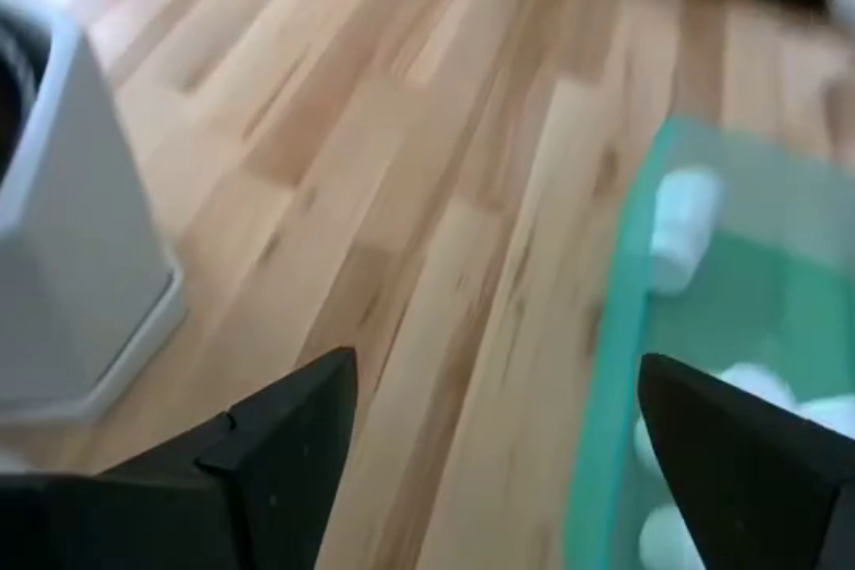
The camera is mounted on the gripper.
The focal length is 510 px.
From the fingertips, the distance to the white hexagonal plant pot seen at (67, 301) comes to 156mm.
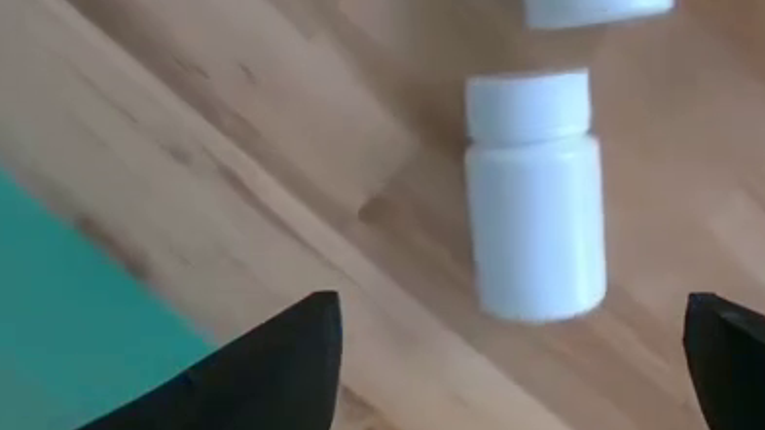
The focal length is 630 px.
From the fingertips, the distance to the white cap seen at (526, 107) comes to 76mm.
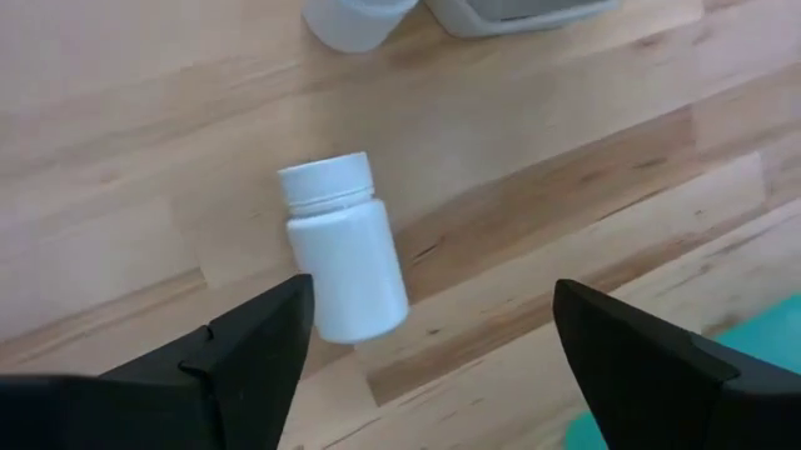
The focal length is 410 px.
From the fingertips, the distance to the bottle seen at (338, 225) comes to 56mm.
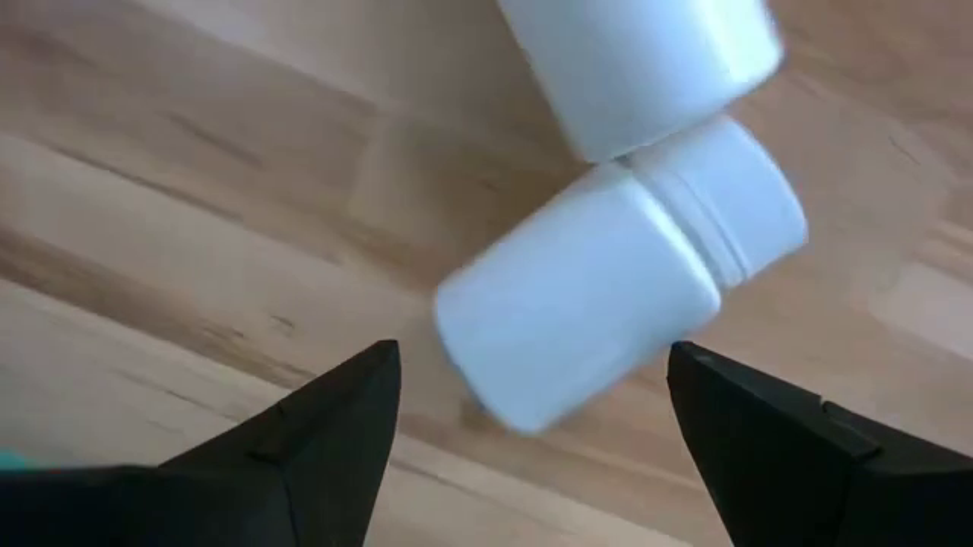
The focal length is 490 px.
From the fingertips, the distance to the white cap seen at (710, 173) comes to 51mm.
